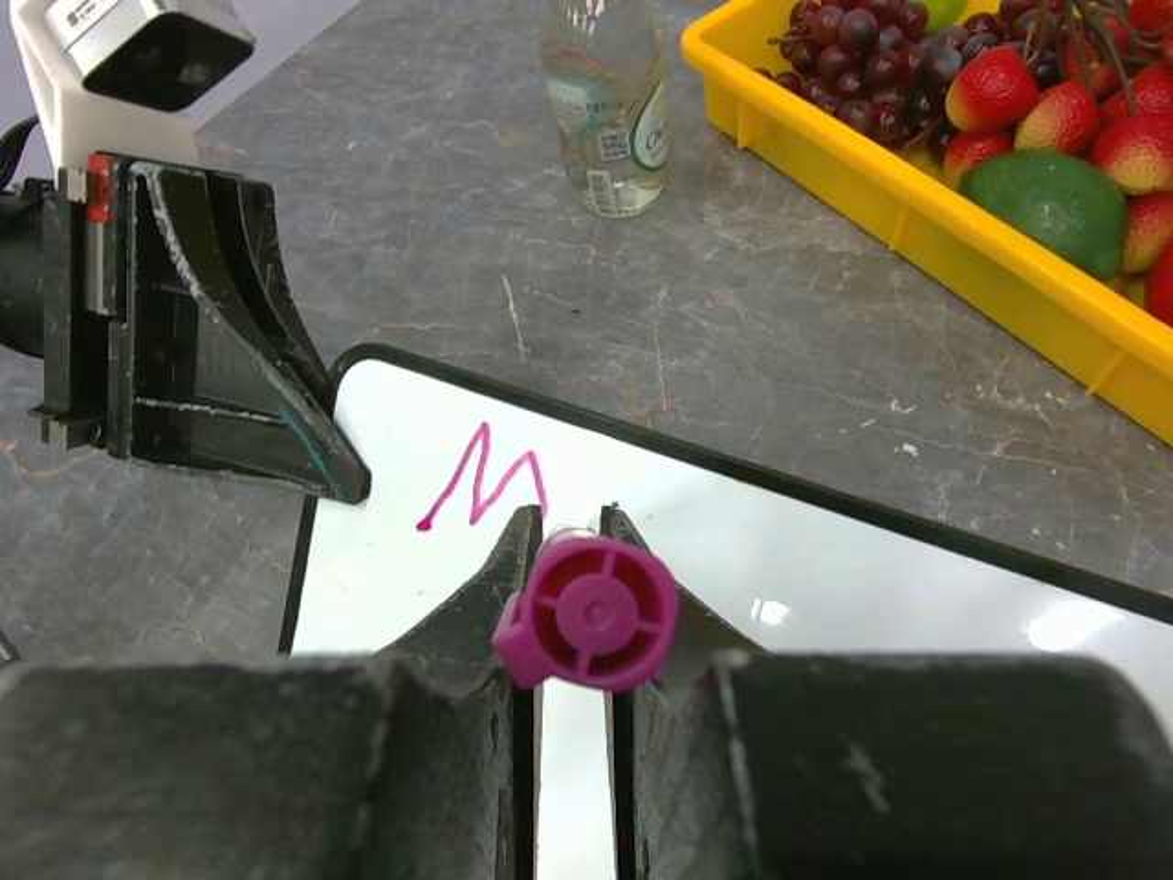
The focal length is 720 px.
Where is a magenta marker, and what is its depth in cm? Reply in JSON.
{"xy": [592, 618], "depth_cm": 6.7}
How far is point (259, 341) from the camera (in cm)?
23.7
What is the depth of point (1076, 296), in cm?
30.3
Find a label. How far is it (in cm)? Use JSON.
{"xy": [649, 132], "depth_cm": 40.6}
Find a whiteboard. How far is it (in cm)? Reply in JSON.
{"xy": [809, 578], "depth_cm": 19.5}
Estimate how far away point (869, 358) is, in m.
0.373
